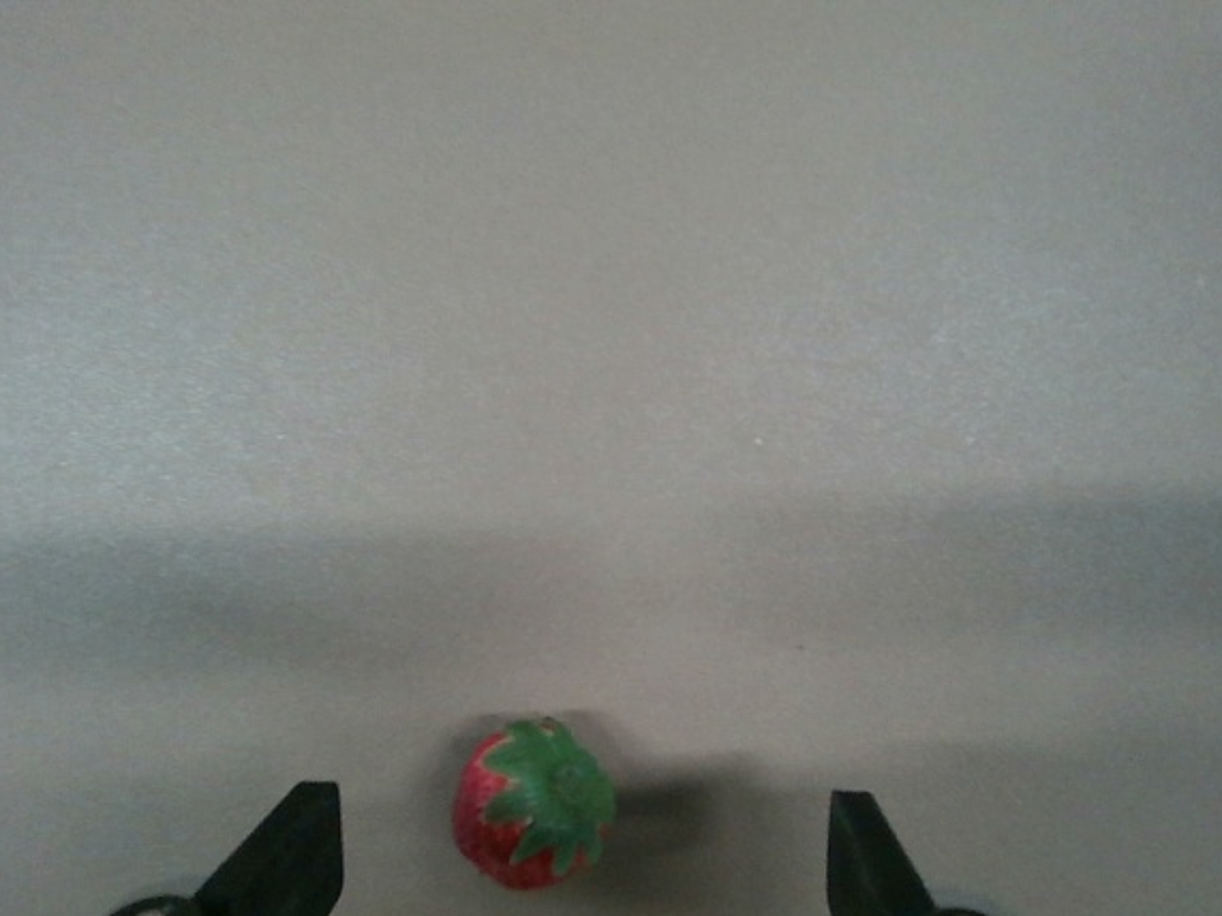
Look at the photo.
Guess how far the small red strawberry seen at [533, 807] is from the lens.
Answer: approx. 0.151 meters
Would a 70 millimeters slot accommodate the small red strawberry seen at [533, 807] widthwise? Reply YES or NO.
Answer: YES
